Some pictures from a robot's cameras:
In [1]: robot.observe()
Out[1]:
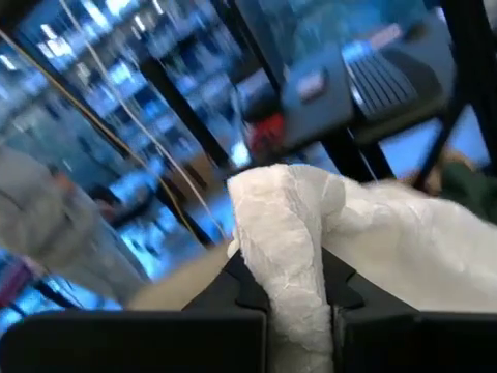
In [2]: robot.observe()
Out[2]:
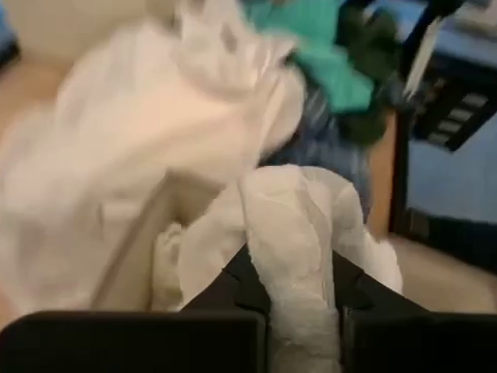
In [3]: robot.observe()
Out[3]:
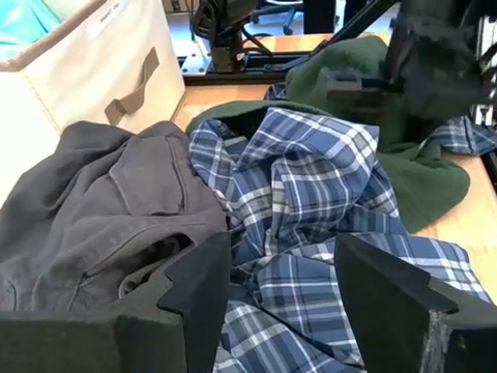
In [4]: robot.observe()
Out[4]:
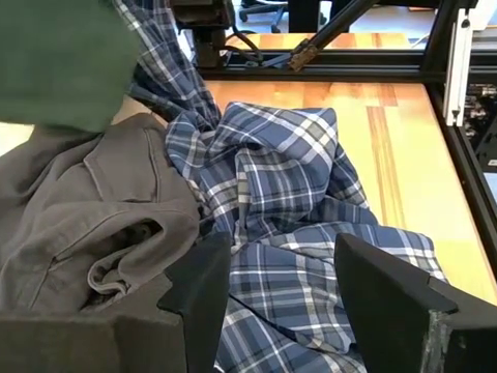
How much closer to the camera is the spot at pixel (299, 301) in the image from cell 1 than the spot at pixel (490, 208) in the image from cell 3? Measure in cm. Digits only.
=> 30.2
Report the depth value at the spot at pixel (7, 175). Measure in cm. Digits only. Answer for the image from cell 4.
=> 27.0
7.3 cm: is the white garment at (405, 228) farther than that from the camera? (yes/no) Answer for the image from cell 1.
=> yes
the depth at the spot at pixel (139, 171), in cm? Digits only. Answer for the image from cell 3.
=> 27.2
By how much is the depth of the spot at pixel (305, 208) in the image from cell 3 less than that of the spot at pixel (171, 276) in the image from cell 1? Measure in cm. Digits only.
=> 42.5
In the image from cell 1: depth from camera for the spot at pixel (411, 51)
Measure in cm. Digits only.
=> 108.1
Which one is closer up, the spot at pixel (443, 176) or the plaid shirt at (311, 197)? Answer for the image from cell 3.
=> plaid shirt at (311, 197)
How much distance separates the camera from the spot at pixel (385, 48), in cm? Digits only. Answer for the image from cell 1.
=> 119.5
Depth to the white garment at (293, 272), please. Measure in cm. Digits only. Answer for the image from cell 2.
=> 7.2
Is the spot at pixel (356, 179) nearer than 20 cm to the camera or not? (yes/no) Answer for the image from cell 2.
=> no
